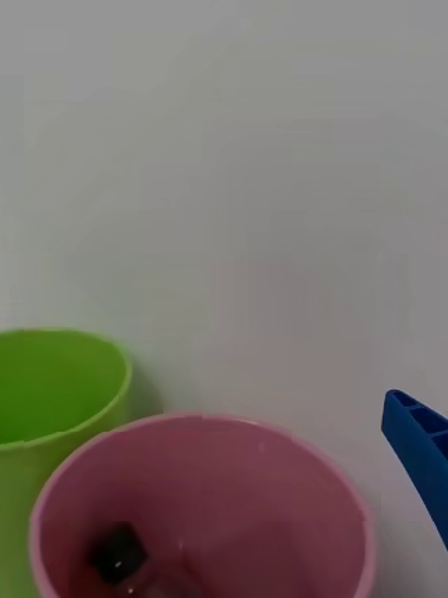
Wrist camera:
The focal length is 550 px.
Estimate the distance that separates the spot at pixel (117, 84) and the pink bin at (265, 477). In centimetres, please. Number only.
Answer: 28.3
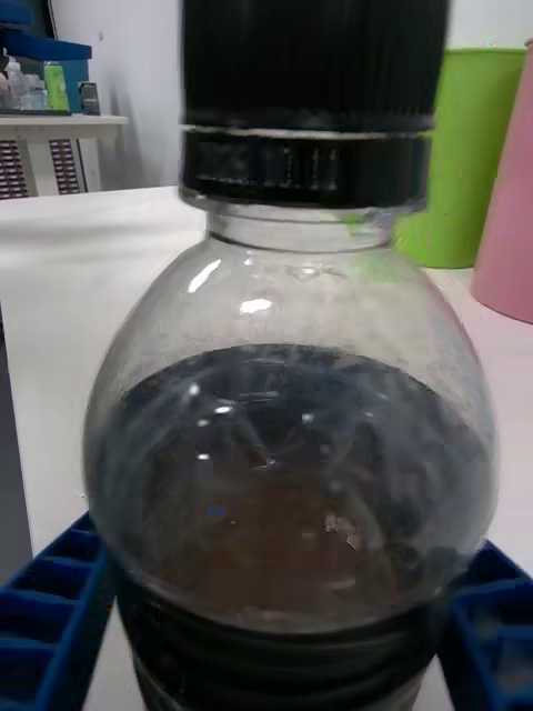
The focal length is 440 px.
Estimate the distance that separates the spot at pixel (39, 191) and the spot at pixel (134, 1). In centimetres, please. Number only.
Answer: 77.4
